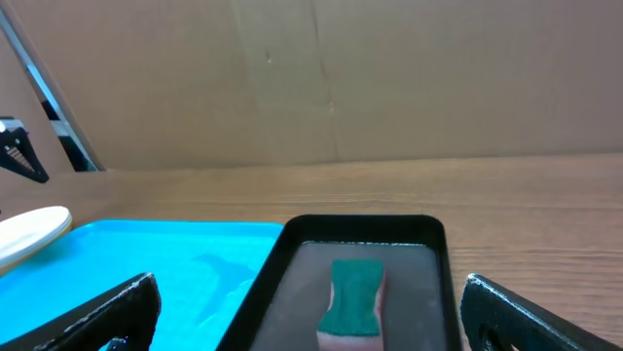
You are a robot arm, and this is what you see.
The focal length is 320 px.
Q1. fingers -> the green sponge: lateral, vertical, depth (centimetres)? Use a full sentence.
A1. From the current fingertip position, the green sponge is reached by moving 3.3 centimetres to the right, 15.0 centimetres down and 11.8 centimetres forward.

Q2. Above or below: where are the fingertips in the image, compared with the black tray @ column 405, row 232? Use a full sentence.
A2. In the image, the fingertips are below the black tray @ column 405, row 232.

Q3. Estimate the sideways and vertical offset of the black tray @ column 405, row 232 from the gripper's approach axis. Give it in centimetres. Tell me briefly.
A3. You'd move 11.3 centimetres to the right and 14.7 centimetres down.

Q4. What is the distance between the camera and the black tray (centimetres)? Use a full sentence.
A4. The camera sees the black tray at a depth of 37.5 centimetres.

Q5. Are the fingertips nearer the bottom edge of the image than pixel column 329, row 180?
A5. Yes.

